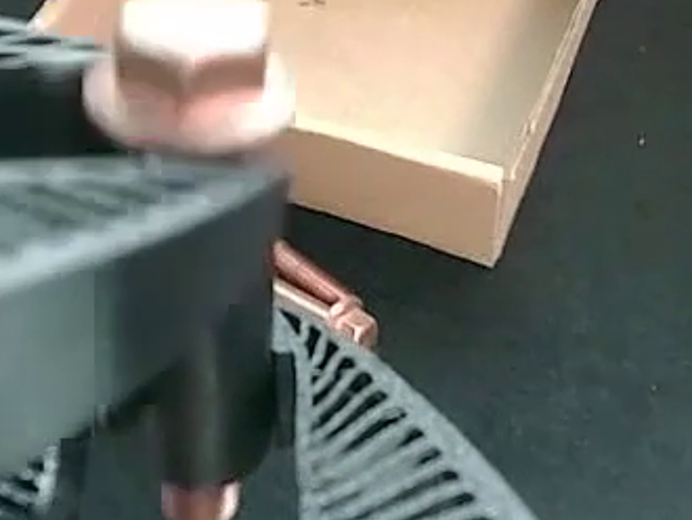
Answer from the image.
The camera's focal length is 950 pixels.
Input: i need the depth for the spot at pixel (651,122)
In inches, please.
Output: Approximately 12.8 inches.
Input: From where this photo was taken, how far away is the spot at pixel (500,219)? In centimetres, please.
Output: I'd estimate 28.0 centimetres.
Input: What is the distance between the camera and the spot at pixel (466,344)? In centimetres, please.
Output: Maybe 28.3 centimetres.
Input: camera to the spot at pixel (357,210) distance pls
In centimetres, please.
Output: 30.1 centimetres or so.
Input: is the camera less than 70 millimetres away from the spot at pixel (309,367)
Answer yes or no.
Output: no
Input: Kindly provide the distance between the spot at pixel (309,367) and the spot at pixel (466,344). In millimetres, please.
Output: About 171 millimetres.
